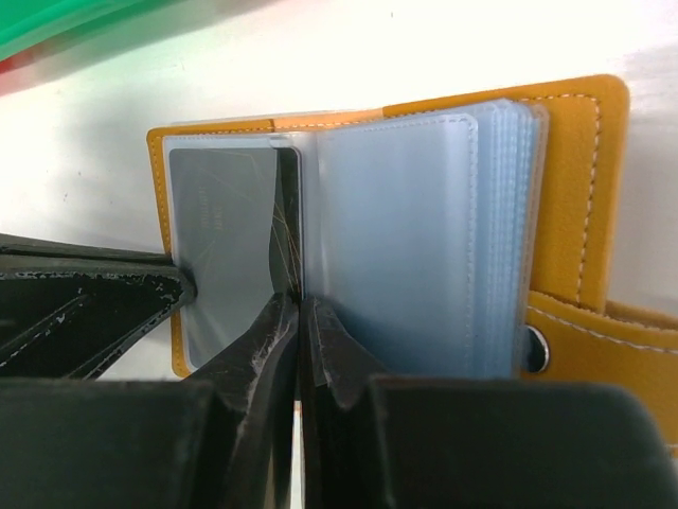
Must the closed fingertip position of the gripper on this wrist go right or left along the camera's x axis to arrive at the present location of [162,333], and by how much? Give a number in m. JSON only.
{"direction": "left", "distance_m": 0.065}

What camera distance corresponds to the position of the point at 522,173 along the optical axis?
0.315ft

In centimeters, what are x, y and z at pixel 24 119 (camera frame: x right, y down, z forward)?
(-16.5, -7.1, 22.6)

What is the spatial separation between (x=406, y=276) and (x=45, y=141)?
20.6 centimetres

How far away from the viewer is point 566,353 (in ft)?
0.33

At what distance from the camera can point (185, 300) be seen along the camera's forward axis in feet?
0.57

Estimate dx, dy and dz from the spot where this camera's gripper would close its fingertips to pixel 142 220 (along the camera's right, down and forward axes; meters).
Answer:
(-0.073, -0.033, 0.046)

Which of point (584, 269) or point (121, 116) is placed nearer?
point (584, 269)

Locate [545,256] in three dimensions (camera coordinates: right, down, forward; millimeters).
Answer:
(44, 0, 101)

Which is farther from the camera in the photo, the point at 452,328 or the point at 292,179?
the point at 292,179

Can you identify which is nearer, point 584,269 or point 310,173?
point 584,269

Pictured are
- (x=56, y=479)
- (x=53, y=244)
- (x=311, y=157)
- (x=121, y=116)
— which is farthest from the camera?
(x=121, y=116)

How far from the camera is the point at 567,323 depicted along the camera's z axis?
9.9cm

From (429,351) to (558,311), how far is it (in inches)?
1.23

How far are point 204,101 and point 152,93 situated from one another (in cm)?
3.0

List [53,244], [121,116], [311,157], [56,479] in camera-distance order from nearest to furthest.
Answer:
[56,479] < [311,157] < [53,244] < [121,116]

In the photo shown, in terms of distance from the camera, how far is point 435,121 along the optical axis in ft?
0.33

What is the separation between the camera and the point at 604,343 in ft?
0.31

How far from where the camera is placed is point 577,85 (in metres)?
0.09

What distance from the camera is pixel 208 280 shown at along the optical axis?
174mm

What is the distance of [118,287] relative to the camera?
0.15 m

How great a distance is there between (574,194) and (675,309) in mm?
43

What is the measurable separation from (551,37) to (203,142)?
0.11 meters

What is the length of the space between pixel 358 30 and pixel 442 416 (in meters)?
0.13

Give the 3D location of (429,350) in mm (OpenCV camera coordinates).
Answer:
(22, 24, 116)

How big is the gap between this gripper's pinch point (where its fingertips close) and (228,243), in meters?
0.04

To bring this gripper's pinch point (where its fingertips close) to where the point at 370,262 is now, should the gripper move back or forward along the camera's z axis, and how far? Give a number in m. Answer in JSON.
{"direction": "back", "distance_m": 0.024}
